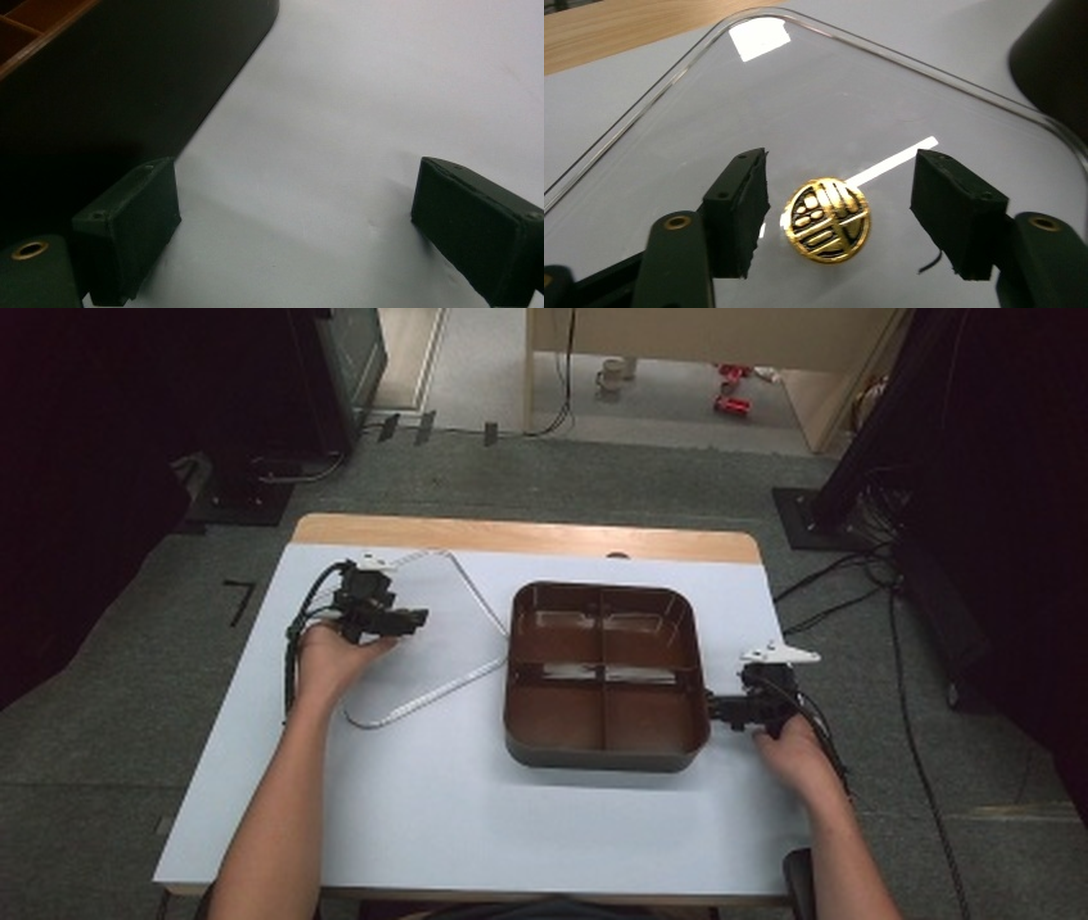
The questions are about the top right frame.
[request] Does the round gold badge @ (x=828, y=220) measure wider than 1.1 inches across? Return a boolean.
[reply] true
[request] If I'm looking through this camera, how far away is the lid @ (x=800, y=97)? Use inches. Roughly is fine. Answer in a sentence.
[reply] From where the picture was taken, the lid @ (x=800, y=97) is about 7 inches away.
